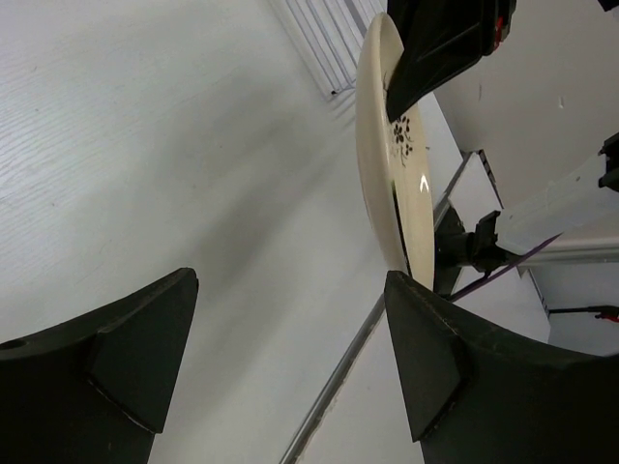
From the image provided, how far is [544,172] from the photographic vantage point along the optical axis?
828 mm

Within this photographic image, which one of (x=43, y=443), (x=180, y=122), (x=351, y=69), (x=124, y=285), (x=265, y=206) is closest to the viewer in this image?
(x=43, y=443)

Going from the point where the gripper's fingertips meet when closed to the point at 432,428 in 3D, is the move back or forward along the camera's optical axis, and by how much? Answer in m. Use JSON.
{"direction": "back", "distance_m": 0.057}

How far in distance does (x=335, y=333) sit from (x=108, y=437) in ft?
1.50

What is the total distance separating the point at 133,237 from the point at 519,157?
817 millimetres

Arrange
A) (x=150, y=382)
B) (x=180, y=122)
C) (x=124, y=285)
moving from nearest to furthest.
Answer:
(x=150, y=382) → (x=124, y=285) → (x=180, y=122)

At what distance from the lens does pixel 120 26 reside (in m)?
0.38

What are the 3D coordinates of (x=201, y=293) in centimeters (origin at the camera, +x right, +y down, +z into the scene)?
(-10.6, 6.1, 40.2)

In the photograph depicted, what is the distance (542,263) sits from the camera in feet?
3.00

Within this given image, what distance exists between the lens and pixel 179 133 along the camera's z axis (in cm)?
40.4

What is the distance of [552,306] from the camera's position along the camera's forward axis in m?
1.10

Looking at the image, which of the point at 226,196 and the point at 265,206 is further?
the point at 265,206

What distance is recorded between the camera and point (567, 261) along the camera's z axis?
2.854 feet

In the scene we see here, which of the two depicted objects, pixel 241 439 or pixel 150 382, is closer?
pixel 150 382

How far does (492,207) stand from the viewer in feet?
2.97

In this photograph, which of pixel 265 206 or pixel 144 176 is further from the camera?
pixel 265 206

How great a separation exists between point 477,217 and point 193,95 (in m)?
0.67

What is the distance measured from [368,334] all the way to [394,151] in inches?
15.00

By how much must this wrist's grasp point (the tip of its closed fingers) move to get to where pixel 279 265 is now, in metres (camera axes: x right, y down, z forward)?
(-0.023, 0.020, 0.323)

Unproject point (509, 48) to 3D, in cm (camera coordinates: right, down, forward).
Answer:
(39.3, -35.5, 71.4)

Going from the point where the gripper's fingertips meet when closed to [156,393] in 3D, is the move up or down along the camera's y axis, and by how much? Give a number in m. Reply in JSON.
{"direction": "down", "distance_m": 0.030}

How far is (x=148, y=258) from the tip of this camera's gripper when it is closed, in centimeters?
26.3

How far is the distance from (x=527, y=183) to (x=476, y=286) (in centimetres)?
35.7

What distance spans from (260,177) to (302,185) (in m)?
0.07

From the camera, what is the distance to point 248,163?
45.8 cm

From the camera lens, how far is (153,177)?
0.38 meters

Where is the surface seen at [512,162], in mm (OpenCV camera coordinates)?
(474, -165, 852)
